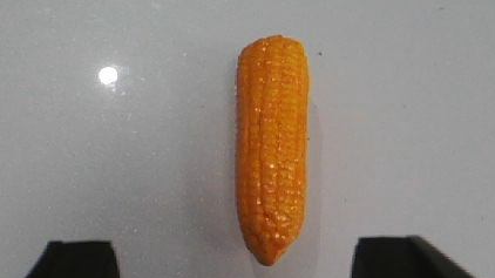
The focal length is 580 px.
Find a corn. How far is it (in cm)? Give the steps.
Position in the image: (273, 67)
Edge pixels: (271, 264), (273, 37)
Size in pixels = sqrt((273 - 271)^2 + (264 - 37)^2) = 227 px
Actual size: about 13.0 cm
Depth = focal length * actual size / size in pixels = 580 * 13.0 / 227 = 33.2 cm
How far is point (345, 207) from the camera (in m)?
0.34
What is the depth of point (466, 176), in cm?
34.7
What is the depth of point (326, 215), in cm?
33.7
